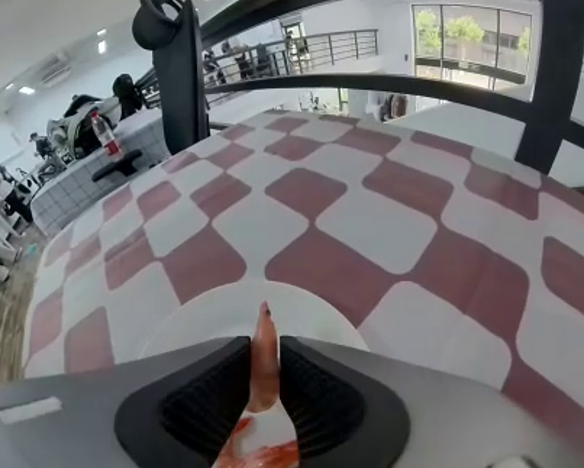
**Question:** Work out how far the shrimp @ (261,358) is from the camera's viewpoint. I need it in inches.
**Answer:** 3.7 in.

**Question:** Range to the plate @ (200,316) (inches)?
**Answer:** 5.5 in.

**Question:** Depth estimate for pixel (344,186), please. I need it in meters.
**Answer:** 0.226 m.

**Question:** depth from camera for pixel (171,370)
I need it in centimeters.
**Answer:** 6.2 cm.

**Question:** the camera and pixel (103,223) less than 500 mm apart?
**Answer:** Yep.

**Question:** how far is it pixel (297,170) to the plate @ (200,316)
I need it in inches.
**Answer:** 7.8 in.

